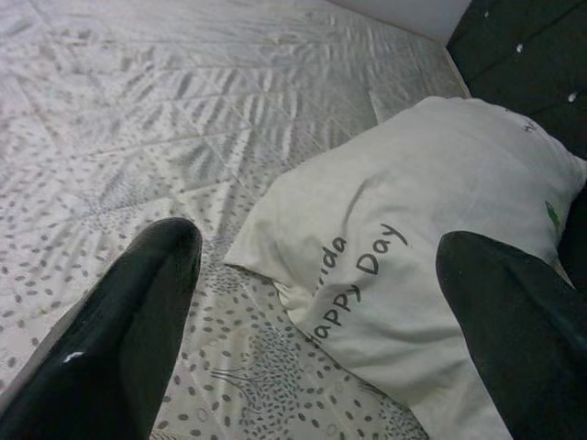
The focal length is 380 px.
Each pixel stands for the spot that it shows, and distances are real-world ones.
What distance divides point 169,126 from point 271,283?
0.314m

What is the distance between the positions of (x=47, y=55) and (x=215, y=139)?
1.033 feet

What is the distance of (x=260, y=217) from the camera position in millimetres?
451

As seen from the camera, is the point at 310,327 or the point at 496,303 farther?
the point at 310,327

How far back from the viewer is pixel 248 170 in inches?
22.88

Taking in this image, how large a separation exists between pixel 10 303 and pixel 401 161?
43.1cm

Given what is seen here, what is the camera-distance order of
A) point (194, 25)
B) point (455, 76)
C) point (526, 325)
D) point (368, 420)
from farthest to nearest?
point (455, 76) → point (194, 25) → point (368, 420) → point (526, 325)

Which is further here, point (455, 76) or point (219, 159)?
point (455, 76)

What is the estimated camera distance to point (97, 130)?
53.5 cm

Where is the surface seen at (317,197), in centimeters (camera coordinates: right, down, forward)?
(2.2, -2.7, 41.9)

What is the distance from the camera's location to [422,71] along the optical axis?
1.105m

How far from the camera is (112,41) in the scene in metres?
0.698

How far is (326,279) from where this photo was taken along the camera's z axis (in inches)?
14.79

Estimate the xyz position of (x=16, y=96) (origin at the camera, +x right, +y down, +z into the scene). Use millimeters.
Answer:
(-402, -178, 530)

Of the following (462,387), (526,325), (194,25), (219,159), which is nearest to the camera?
(526,325)

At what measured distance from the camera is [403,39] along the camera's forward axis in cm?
123.6

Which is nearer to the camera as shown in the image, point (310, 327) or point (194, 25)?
point (310, 327)

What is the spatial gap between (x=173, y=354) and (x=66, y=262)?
0.377 metres

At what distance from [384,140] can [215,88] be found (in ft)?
1.210

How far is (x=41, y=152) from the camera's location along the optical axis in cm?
47.8

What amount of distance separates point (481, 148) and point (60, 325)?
0.537 meters

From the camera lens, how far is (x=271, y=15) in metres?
1.035

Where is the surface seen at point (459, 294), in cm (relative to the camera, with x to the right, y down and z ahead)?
(4.1, 1.9, 9.5)
